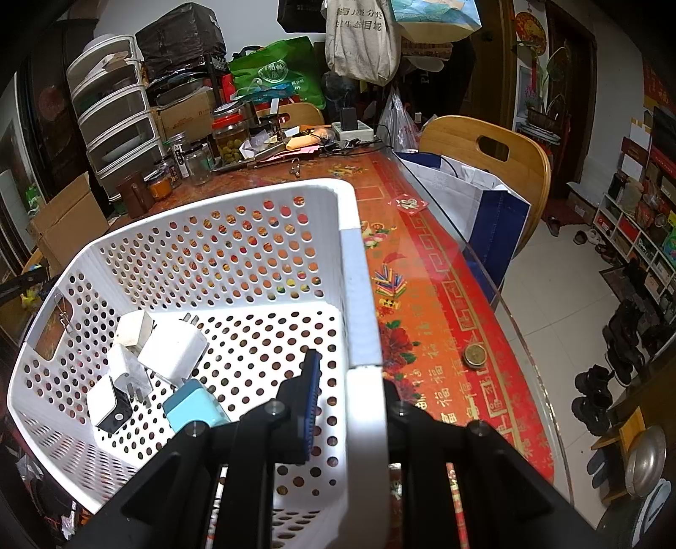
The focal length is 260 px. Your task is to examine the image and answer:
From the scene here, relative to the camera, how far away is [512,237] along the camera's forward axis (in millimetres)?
435

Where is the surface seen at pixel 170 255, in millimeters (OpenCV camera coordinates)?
(-159, -34, 215)

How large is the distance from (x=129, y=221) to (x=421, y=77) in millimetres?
1107

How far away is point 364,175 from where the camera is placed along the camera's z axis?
474 mm

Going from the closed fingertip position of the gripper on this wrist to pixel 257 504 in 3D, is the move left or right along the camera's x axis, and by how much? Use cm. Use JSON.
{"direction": "left", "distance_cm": 1.9}

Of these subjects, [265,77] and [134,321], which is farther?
[265,77]

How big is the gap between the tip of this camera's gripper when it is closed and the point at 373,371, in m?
0.06

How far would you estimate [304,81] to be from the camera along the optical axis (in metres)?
0.84

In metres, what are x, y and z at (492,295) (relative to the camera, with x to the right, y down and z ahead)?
(0.168, 0.005, 0.242)

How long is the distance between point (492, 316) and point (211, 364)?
27.2 centimetres

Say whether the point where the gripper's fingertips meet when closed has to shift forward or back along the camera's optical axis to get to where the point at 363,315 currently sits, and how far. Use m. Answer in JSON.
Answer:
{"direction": "back", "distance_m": 0.040}

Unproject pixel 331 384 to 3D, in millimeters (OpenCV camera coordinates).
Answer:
(-3, 73, 195)

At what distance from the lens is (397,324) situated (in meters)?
0.23

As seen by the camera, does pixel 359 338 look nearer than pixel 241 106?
Yes

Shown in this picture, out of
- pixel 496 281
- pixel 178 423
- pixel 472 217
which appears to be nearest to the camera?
pixel 178 423

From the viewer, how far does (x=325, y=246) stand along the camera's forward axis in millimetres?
202

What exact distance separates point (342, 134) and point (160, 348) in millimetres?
659

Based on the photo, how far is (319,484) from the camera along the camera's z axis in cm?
14.0

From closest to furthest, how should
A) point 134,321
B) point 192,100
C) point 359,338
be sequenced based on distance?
point 359,338
point 134,321
point 192,100

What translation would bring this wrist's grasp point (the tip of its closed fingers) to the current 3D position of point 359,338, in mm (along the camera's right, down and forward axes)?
(7, -21, -47)

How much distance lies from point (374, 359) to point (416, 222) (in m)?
0.31

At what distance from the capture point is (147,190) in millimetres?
527

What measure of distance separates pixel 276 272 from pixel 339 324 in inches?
2.90

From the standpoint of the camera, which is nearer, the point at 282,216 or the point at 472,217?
the point at 282,216

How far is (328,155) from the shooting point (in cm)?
57.4

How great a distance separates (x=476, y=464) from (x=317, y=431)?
13.5 cm

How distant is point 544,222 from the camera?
5.240 feet
